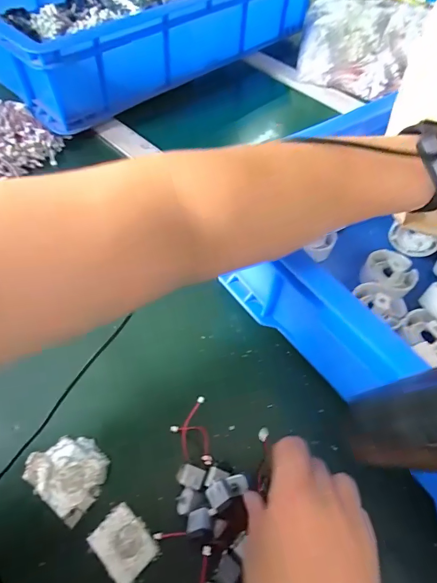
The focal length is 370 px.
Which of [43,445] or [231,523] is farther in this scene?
[43,445]

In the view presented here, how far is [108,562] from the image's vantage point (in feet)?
0.97

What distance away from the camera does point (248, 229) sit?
0.720ft

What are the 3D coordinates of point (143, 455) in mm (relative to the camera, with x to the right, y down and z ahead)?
(-69, 156, 364)

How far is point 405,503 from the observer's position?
1.039ft

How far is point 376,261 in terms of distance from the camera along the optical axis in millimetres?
406

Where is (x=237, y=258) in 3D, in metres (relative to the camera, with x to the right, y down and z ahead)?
(0.014, -0.021, 0.233)

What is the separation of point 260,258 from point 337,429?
19.5 centimetres

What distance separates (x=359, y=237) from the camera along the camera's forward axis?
448mm

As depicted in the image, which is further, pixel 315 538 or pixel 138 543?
pixel 138 543

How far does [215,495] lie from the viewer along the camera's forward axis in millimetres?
294

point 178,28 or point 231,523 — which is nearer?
point 231,523

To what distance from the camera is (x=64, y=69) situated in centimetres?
47.5

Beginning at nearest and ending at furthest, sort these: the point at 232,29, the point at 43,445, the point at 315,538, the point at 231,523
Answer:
the point at 315,538
the point at 231,523
the point at 43,445
the point at 232,29

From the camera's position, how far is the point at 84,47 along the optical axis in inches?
18.57

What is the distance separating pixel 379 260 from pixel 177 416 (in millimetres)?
270

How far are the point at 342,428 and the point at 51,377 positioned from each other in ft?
0.88

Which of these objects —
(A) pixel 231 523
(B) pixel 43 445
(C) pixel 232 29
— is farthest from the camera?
(C) pixel 232 29

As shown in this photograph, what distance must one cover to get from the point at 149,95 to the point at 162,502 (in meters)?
0.57

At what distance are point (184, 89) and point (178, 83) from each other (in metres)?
0.02

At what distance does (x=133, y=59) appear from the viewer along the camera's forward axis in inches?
20.67

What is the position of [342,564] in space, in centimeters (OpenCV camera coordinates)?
(6.4, 13.7, 18.9)

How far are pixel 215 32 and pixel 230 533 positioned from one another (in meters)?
0.69
